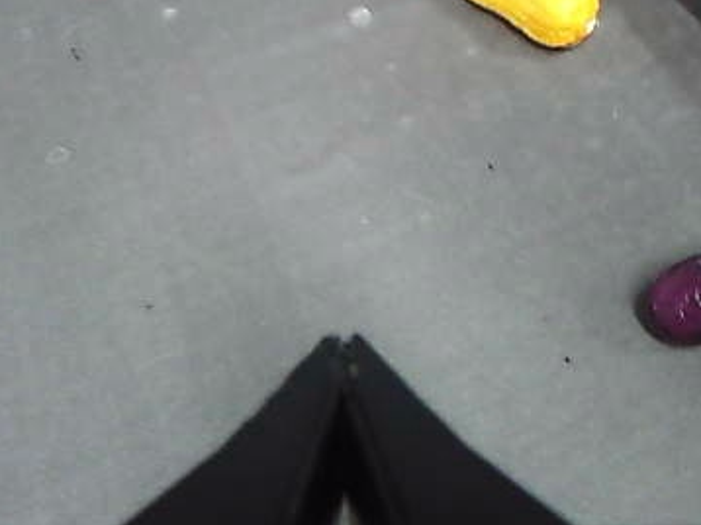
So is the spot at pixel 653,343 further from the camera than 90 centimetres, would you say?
no

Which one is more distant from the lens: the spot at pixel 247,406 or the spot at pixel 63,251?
spot at pixel 63,251

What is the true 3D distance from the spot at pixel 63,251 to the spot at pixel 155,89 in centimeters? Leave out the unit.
14.1

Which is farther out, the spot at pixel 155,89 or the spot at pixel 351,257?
spot at pixel 155,89

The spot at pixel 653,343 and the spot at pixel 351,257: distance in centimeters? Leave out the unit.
16.6

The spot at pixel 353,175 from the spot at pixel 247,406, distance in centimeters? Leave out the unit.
15.9

